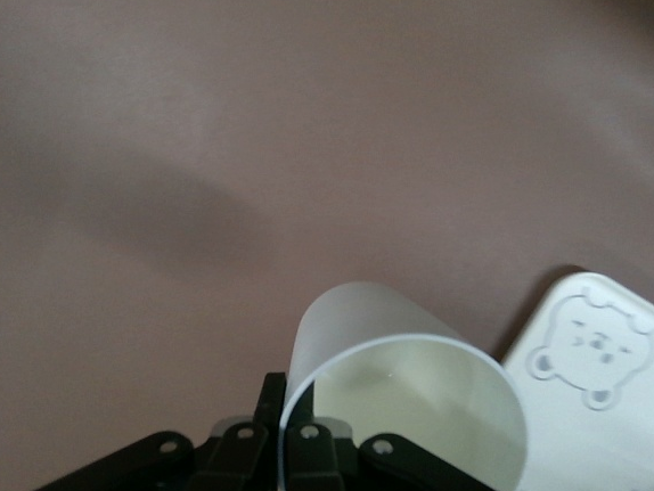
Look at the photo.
Input: How far is the spot at pixel <369, 145> from me, looking through this camera in m? Leave out the unit.
Output: 0.352
Input: I want to know how far the spot at pixel <140, 35> is from the camera. Answer in m. Leave out the unit.
Output: 0.329
Input: Let me know the depth of the spot at pixel <46, 414>. Answer in m. Leave out the unit.
Output: 0.366
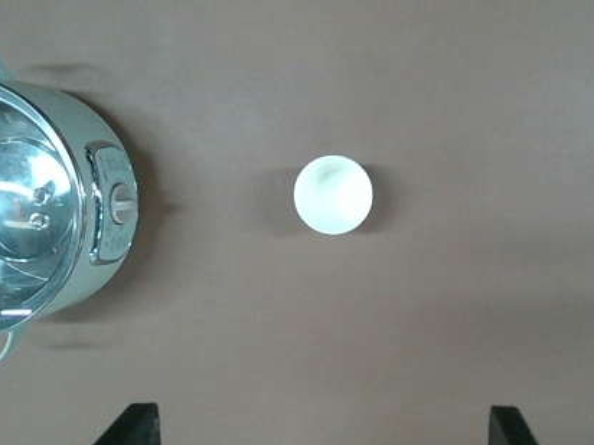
Input: How far is the spot at pixel <446, 396> from me, looking through this camera in m? Leave out the unit.
Output: 0.635
Input: I want to know how far the spot at pixel <379, 375> is from the camera. Answer in m. Leave out the unit.
Output: 0.643
Input: Let me know the depth of the spot at pixel <51, 59>. Answer in m. Leave out the unit.
Output: 0.656
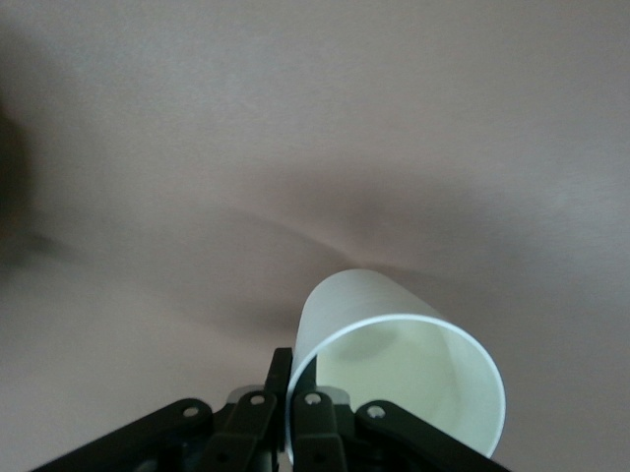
Input: How far is the spot at pixel <545, 56> from me, looking through this camera in m? Leave out the unit.
Output: 0.201
Input: I want to know how far the spot at pixel <46, 60> is from the camera. Answer in m. Leave out the unit.
Output: 0.204
Input: Let me know the depth of the spot at pixel <364, 359>. Answer in m. Leave out the unit.
Output: 0.223
